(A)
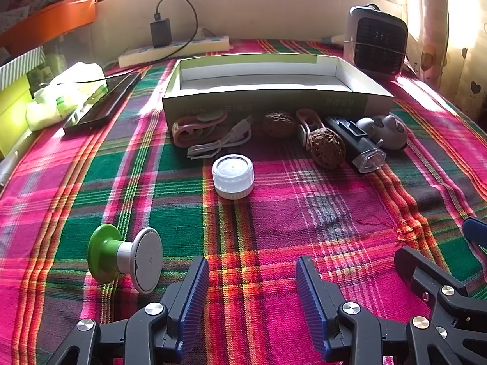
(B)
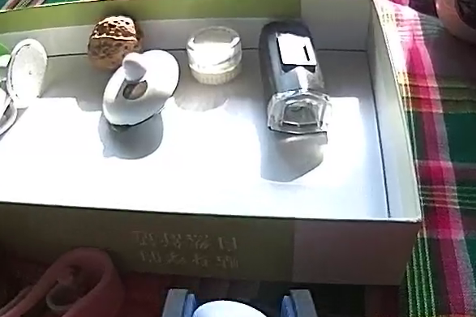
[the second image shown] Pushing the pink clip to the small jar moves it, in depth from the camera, farther
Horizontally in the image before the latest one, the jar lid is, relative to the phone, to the right.
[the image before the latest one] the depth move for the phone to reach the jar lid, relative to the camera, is closer
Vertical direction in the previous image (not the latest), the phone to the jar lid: down.
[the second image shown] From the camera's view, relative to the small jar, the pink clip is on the left.
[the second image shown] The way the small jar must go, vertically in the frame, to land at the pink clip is down.
